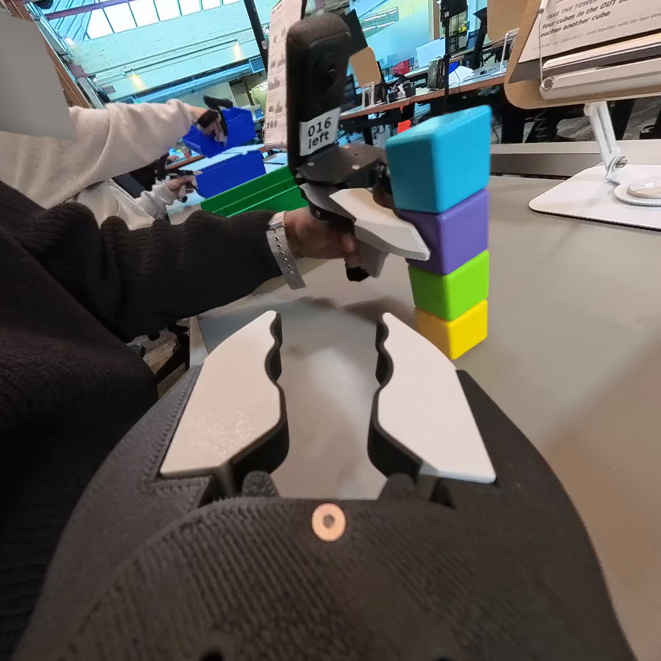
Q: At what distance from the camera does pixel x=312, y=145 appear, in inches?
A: 9.5 inches
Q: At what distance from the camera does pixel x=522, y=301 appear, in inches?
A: 10.6 inches
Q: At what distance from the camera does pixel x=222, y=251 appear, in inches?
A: 12.5 inches
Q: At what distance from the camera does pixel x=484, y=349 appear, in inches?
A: 9.4 inches
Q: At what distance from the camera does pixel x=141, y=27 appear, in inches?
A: 184.6 inches
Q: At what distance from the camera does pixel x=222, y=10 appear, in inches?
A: 190.8 inches
